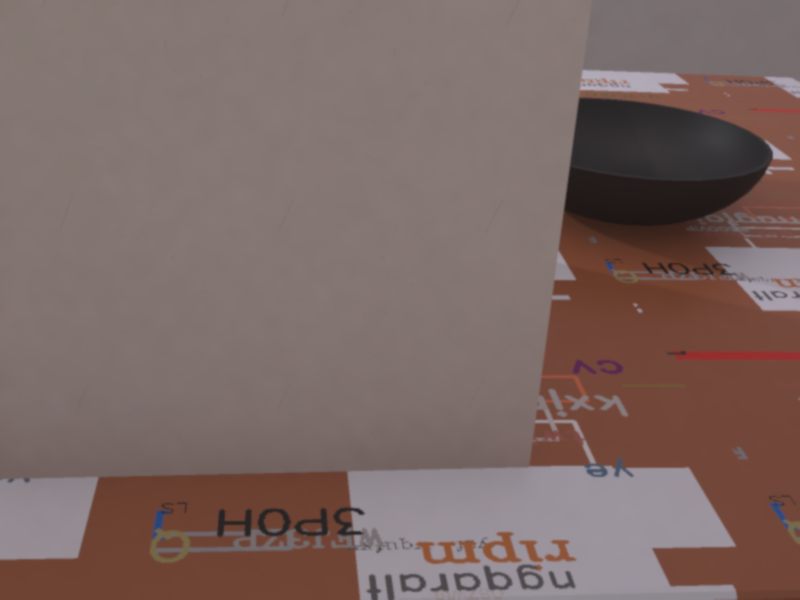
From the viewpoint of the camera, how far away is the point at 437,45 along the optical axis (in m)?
0.359

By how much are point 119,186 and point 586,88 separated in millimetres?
739

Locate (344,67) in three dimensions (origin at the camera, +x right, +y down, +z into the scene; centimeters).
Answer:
(-1.9, -7.8, 35.8)

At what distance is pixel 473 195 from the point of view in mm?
384

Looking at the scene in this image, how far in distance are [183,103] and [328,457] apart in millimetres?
152

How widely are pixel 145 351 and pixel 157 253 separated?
4.0 centimetres

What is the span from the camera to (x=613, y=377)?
51.3cm

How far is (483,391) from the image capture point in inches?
16.57

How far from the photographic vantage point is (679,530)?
1.336 ft

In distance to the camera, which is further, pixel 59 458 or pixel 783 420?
pixel 783 420

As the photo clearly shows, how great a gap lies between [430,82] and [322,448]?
15.1cm

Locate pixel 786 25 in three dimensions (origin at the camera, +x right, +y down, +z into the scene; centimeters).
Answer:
(153.7, -109.2, 424.8)

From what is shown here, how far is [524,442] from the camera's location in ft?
1.424

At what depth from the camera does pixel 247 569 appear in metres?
0.372

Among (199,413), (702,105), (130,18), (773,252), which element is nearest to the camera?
(130,18)

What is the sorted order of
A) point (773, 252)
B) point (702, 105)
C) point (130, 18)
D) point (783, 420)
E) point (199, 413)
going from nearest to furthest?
1. point (130, 18)
2. point (199, 413)
3. point (783, 420)
4. point (773, 252)
5. point (702, 105)

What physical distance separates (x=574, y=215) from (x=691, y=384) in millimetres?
223

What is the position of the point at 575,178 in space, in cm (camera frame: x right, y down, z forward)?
(10.6, -7.4, 64.8)

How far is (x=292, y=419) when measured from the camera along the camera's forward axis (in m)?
0.415

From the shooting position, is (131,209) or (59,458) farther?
(59,458)

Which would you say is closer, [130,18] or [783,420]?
[130,18]

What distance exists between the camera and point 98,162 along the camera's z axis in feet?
1.187
